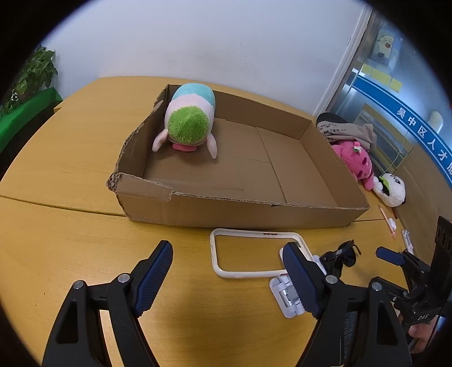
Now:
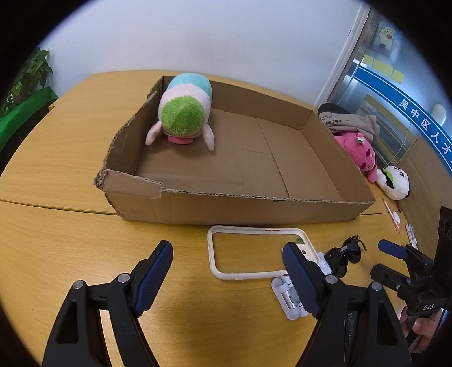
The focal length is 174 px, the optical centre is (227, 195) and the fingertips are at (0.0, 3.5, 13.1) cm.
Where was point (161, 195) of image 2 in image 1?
[171, 198]
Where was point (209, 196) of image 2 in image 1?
[214, 200]
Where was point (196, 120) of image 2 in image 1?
[201, 130]
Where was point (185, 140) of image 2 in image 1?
[189, 148]
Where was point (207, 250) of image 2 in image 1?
[209, 251]
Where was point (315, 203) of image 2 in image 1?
[311, 208]
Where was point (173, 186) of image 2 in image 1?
[181, 190]
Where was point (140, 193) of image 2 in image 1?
[151, 195]
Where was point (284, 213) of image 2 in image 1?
[281, 217]
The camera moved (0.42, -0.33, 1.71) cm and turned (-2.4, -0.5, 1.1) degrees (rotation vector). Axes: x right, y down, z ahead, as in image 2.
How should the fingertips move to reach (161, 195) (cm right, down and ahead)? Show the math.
Match in image 1: (171, 198)
Lens distortion: small
Without the rotation = (171, 198) rotated by (2.4, 0.5, -1.1) degrees = (173, 192)
Disparity in x = 173 − 161 = 12 px
Pixels from centre = 173 − 227 = -54 px
Depth = (focal length × move right − pixels from centre × move ahead) / disparity = (174 × 0.42 − (-54) × 1.71) / 12 = (73.08 − (-92.34)) / 12 = 165.42 / 12 = 13.8 cm
Right of the camera ≈ -5.5 cm
Down from the camera ≈ 0.0 cm
From the fingertips = (right, down, depth) − fingertips = (-5.5, 0.0, 13.8) − (0.0, 3.5, 13.1) = (-5.5, -3.5, 0.7) cm
Between the fingers? no
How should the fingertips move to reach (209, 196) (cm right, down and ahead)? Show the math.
Match in image 1: (214, 200)
Lens distortion: small
Without the rotation = (214, 200) rotated by (2.4, 0.5, -1.1) degrees = (216, 193)
Disparity in x = 216 − 209 = 7 px, too small to triangulate
Depth ≈ 14.7 cm
Right of the camera = (x − centre x) × depth / focal length = (209 − 227) × 14.7 / 174 = -1.5 cm
Down from the camera = (y − centre y) × depth / focal length = (196 − 195) × 14.7 / 174 = 0.1 cm
From the fingertips = (right, down, depth) − fingertips = (-1.5, 0.1, 14.7) − (0.0, 3.5, 13.1) = (-1.5, -3.4, 1.6) cm
Between the fingers? no
